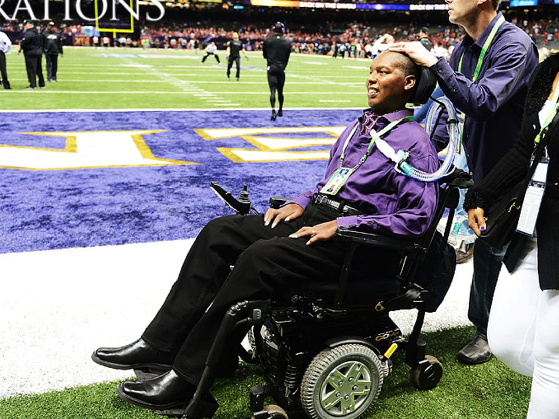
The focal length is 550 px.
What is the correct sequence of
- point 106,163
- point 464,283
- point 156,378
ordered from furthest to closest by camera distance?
1. point 106,163
2. point 464,283
3. point 156,378

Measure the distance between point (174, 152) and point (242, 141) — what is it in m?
1.33

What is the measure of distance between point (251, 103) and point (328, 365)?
446 inches

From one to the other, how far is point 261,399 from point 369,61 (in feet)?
136

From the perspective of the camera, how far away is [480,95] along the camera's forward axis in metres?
2.48

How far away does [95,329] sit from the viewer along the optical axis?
10.0ft

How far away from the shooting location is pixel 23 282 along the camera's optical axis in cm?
362

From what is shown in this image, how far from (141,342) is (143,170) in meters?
4.58

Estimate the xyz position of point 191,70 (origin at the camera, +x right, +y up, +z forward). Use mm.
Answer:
(-3702, 5851, 23106)

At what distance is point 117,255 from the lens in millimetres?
4155

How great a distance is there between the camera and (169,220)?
502 cm

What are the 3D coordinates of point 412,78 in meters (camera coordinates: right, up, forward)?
(0.59, 0.58, 2.45)

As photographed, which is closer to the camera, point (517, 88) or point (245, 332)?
point (245, 332)

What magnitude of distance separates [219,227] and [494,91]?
140 centimetres

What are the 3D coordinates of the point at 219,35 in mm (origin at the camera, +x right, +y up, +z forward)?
(-6491, 18834, 59429)

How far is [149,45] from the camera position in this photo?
165ft

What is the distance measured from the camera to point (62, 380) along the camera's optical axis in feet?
8.48

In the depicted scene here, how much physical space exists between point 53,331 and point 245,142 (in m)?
5.86

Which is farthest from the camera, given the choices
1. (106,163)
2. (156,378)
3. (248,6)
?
(248,6)

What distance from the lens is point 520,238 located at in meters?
1.98

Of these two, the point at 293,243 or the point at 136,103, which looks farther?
the point at 136,103

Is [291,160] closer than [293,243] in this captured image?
No

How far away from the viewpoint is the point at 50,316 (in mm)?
3183
